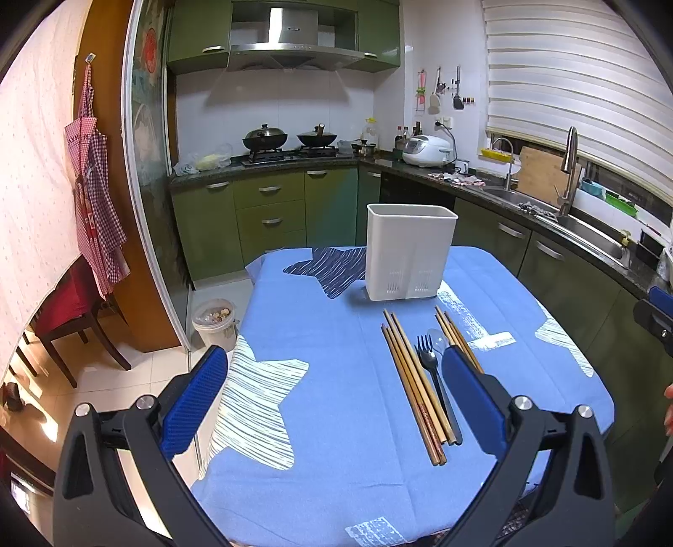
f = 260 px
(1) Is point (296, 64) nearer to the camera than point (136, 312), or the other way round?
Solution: point (136, 312)
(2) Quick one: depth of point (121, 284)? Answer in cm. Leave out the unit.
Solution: 93
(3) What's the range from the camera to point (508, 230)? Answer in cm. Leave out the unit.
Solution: 80
